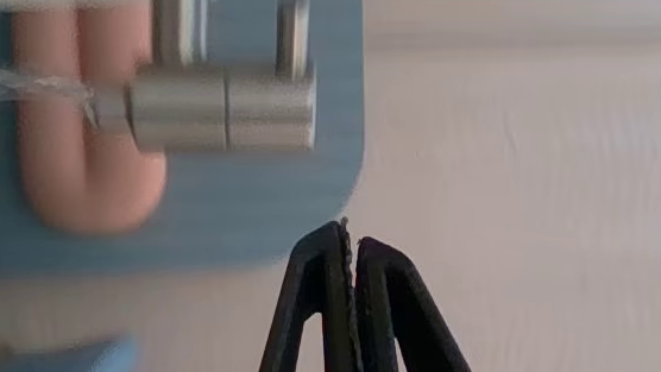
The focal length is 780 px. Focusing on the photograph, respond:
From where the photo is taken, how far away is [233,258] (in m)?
1.293

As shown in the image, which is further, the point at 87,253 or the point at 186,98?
the point at 87,253

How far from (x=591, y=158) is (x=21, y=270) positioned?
957 millimetres

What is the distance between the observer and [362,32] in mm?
1259

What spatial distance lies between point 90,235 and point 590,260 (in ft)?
2.694

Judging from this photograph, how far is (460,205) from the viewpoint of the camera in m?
1.260

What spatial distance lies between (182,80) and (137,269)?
1133 mm

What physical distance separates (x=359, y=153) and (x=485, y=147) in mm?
197

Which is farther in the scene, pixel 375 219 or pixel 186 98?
pixel 375 219

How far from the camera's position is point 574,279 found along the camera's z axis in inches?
49.75

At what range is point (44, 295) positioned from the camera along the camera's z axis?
132.2 cm

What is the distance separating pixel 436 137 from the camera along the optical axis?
1.259 m

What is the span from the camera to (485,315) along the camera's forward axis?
1.262 metres

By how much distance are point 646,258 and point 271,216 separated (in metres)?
0.600

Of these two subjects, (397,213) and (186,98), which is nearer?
(186,98)

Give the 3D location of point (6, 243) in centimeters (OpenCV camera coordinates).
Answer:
(-55.9, 9.7, 130.5)

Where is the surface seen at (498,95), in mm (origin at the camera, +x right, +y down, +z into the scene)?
(258, -137, 1258)

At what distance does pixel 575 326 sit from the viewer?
1265 millimetres

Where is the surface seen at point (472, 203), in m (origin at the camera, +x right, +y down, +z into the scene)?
(0.223, 0.031, 1.260)

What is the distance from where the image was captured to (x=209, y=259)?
129.6 centimetres

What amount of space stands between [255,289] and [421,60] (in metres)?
0.464
